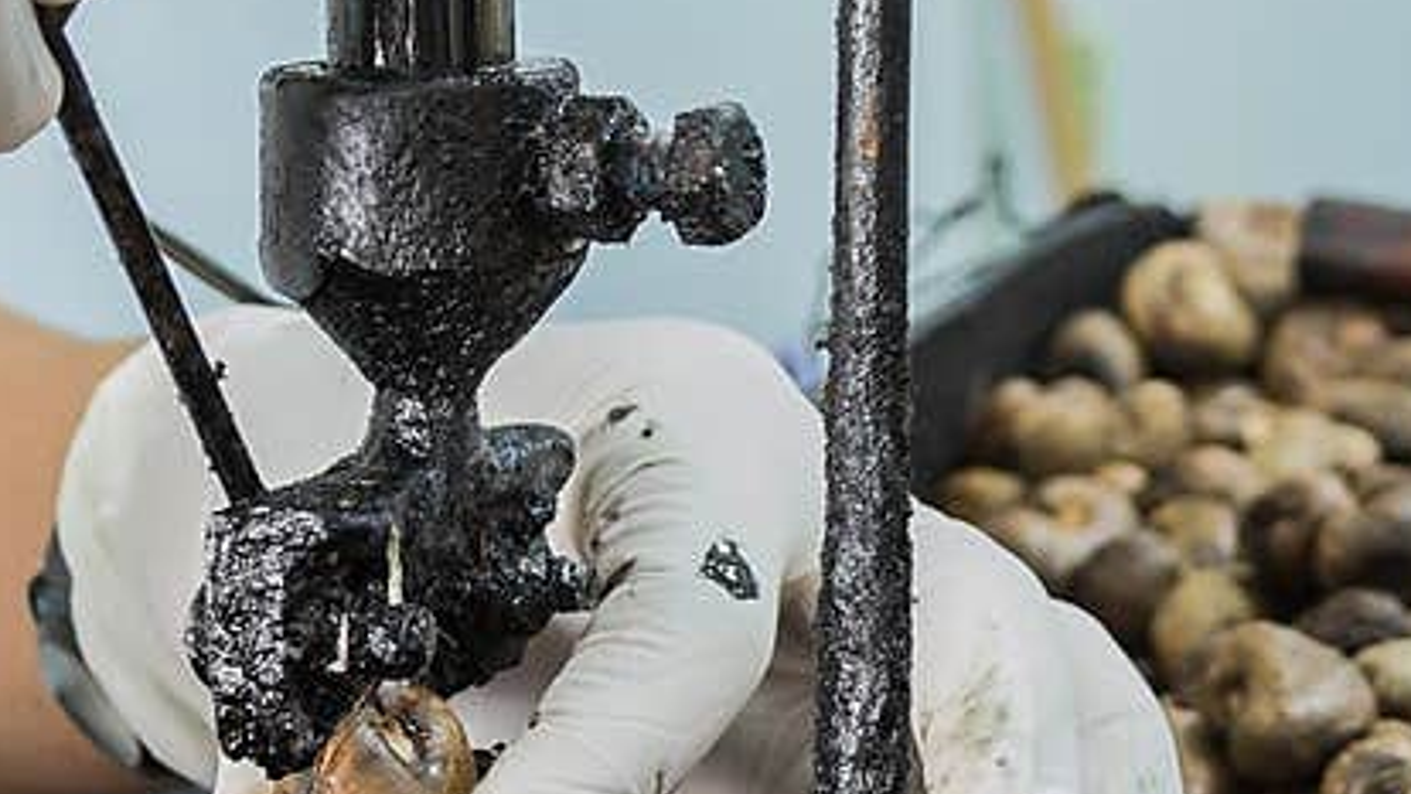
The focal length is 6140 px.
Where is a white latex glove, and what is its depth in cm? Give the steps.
Location: (652, 635)
Edges: (69, 468), (1177, 788)
Span in the image = sqrt((1177 - 69)^2 + (788 - 468)^2) = 1153 px
Actual span ≈ 16.8 cm
Depth = focal length * actual span / span in the image = 6140 * 16.8 / 1153 = 89.5 cm
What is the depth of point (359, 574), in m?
0.763
